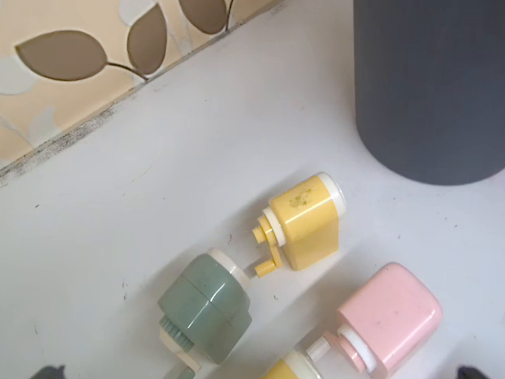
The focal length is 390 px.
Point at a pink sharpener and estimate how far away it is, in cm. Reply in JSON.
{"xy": [389, 317], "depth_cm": 28.0}
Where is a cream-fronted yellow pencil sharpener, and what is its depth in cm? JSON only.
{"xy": [297, 223], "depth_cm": 33.3}
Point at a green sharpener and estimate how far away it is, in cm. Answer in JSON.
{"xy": [205, 300], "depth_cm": 30.8}
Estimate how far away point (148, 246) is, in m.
0.433
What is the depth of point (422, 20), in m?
0.281
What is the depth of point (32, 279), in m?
0.433
